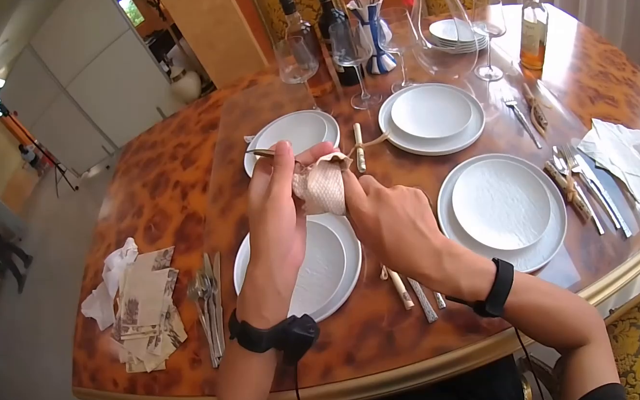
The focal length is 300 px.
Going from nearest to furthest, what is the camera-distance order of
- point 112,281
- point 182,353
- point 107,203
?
point 182,353 < point 112,281 < point 107,203

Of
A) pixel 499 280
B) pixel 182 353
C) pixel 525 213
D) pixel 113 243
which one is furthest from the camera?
pixel 113 243

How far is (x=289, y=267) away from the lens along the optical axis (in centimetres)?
28.5

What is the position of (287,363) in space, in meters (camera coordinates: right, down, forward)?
(-0.041, 0.197, 0.320)

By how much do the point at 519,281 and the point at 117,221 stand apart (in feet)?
3.322

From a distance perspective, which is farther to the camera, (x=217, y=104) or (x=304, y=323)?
(x=217, y=104)

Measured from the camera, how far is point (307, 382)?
0.378 meters

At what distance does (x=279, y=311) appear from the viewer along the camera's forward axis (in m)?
0.298

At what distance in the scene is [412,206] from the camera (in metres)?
0.288

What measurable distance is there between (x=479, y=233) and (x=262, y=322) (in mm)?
335

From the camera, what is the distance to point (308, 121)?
669 millimetres

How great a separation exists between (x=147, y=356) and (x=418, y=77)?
0.922m

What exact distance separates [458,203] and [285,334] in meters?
0.331

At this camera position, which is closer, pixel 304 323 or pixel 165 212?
pixel 304 323

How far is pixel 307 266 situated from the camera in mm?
476

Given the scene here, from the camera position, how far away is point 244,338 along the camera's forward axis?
29.2 cm

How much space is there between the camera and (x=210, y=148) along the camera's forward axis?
0.820 metres

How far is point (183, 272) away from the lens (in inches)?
22.82

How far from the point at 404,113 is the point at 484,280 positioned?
0.421 metres

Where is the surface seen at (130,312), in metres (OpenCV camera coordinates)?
(-0.437, 0.251, 0.546)

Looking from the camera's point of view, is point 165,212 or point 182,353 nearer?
point 182,353

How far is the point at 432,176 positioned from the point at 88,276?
0.989 meters

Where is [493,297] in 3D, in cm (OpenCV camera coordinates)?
(17.7, 9.9, 25.6)
